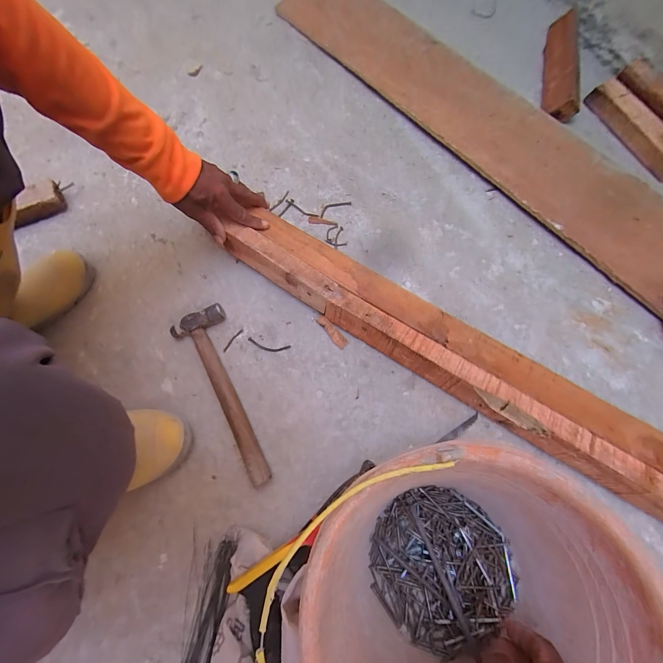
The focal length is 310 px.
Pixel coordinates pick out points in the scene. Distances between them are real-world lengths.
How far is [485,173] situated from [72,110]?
61.0cm

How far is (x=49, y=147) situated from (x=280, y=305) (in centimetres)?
63.9

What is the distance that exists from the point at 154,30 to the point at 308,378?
0.950m

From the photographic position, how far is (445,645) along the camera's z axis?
367 mm

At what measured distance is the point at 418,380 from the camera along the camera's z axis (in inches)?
19.17

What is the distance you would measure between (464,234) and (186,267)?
50.3 centimetres

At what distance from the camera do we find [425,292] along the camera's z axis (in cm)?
53.1

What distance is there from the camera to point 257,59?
0.673 metres

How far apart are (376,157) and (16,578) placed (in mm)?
694

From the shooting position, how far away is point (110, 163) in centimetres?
63.0

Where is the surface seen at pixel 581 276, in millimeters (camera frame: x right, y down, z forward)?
(427, -94, 529)

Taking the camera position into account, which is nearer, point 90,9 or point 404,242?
point 404,242

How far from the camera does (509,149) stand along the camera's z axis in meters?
0.581

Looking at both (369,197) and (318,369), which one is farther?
(369,197)

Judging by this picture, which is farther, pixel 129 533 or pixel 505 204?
pixel 505 204

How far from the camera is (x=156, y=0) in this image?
0.791 metres

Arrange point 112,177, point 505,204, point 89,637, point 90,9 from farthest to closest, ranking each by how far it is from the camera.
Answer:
1. point 90,9
2. point 112,177
3. point 505,204
4. point 89,637

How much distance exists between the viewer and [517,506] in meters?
0.346

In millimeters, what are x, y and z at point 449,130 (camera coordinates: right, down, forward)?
(227, -387, 597)

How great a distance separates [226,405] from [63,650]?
35.7cm

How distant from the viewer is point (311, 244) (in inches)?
20.04

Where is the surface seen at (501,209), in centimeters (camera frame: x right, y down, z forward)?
(30.9, -22.1, 56.3)

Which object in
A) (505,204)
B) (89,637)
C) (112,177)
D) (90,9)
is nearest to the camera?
(89,637)
